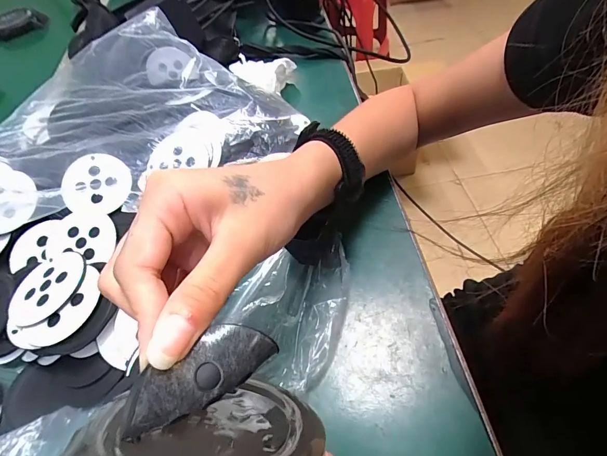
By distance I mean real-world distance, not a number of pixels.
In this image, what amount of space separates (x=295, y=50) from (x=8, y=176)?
0.372 meters

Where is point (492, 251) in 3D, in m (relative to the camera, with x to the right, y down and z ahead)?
(0.668, 0.084, 1.246)

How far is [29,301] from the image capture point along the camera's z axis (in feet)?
0.868

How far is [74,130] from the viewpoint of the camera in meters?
0.362

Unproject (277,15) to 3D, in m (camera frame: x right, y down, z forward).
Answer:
(-0.040, -0.325, 0.540)

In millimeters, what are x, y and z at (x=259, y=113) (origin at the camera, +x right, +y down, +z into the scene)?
(-44, -114, 349)

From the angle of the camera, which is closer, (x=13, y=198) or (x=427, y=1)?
(x=13, y=198)

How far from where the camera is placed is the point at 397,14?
1.842 meters

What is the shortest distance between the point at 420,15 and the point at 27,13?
1721 mm

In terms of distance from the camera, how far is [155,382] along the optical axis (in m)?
0.124

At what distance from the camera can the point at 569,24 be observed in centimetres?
20.0

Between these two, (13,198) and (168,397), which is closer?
(168,397)

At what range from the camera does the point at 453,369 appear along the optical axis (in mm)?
241

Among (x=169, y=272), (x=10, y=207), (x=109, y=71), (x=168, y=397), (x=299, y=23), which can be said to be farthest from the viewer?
(x=299, y=23)

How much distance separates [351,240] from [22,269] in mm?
285

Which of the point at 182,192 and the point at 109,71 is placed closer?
the point at 182,192

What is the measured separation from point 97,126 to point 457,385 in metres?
0.395

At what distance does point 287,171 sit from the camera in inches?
7.74

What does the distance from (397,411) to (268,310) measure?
4.42 inches

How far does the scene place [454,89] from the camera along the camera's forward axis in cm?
28.7

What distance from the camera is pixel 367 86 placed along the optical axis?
4.482ft

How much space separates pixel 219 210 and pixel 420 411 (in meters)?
0.190

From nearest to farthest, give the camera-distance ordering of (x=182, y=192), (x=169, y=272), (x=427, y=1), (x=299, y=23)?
1. (x=182, y=192)
2. (x=169, y=272)
3. (x=299, y=23)
4. (x=427, y=1)
